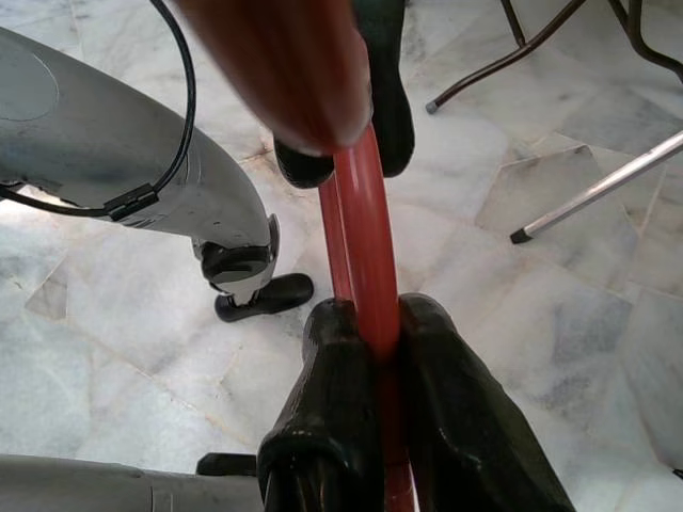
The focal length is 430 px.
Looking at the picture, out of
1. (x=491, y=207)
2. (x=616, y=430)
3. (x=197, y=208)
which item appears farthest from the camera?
(x=491, y=207)

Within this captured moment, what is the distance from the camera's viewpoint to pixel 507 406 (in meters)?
0.065

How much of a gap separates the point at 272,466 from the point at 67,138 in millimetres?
251

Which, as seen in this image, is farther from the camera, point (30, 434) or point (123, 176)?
point (30, 434)

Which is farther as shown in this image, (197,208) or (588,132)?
(588,132)

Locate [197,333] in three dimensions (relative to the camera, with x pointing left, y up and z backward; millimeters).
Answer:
(279, -159, -846)

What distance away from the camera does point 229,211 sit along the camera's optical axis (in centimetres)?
38.1

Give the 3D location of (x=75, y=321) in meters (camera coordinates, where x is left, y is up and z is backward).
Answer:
(0.537, -0.141, -0.875)

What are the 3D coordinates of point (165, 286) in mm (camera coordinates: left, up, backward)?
(360, -71, -890)

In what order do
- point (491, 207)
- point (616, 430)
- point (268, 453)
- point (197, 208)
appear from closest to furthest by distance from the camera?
1. point (268, 453)
2. point (197, 208)
3. point (616, 430)
4. point (491, 207)

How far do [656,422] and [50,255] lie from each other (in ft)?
3.961

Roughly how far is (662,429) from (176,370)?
852 millimetres

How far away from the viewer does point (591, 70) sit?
103.8 centimetres

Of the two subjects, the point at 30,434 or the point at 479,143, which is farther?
the point at 479,143

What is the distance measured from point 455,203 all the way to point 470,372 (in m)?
0.892

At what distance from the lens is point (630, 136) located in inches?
37.71

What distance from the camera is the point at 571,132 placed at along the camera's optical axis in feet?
3.181

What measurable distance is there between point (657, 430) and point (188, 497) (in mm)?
773

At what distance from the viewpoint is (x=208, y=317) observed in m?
0.857

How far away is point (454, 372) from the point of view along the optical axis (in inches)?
2.65

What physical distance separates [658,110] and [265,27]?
1.210 m

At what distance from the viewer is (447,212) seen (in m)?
0.916

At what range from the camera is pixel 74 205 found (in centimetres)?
28.4
